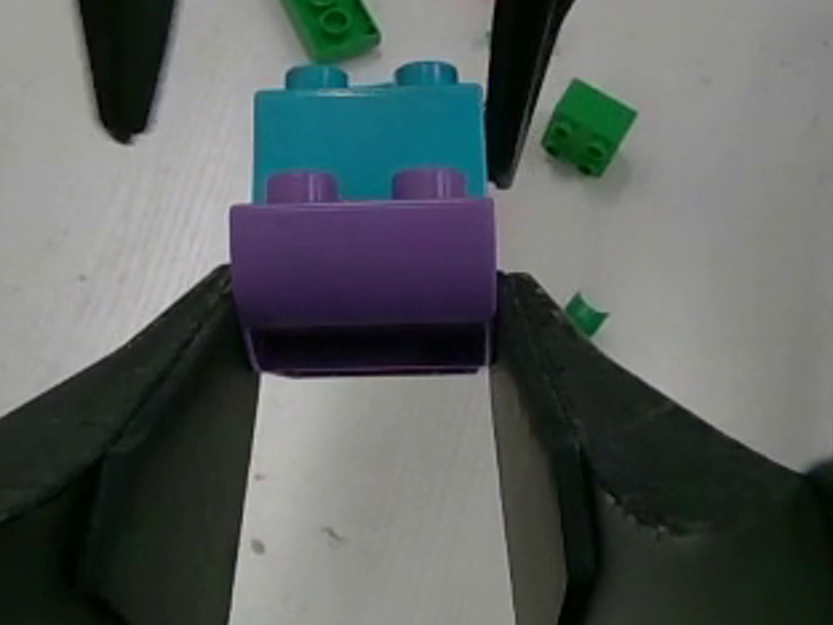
### If they were exactly equal in size, which would fill more of the frame: the purple brick at (383, 284) or the green brick at (329, 14)? Return JSON.
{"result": "the purple brick"}

### Would the green brick at (329, 14) need a longer hook than the purple brick at (383, 284) to pull it in to the camera? Return JSON.
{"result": "yes"}

